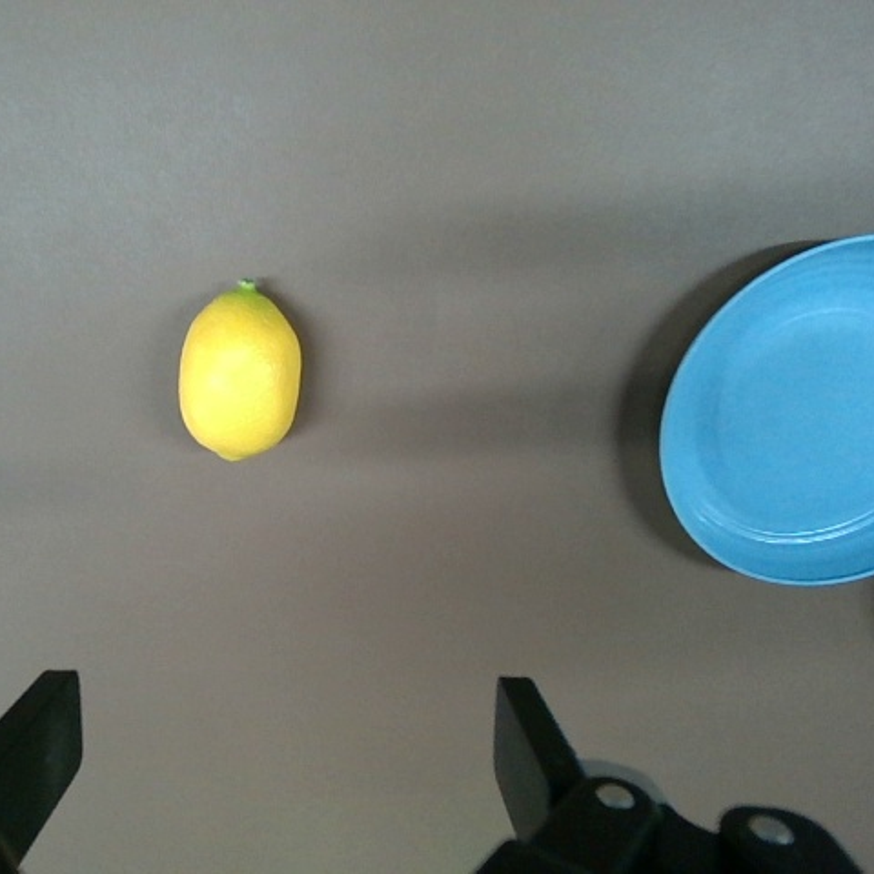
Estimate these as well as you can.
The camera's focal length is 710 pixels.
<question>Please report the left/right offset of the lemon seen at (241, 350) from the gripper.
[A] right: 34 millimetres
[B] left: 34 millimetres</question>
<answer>B</answer>
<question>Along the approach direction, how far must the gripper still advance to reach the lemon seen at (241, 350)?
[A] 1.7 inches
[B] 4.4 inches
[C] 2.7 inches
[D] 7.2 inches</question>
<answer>D</answer>
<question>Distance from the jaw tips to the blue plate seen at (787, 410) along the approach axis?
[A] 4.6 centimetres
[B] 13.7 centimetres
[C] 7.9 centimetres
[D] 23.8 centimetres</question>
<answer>D</answer>
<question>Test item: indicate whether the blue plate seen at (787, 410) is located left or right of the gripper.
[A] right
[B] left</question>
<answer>A</answer>
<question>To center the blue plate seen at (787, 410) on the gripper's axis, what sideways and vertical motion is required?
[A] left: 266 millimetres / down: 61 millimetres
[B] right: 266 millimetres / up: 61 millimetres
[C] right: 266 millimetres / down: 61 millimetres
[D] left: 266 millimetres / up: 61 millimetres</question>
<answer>B</answer>
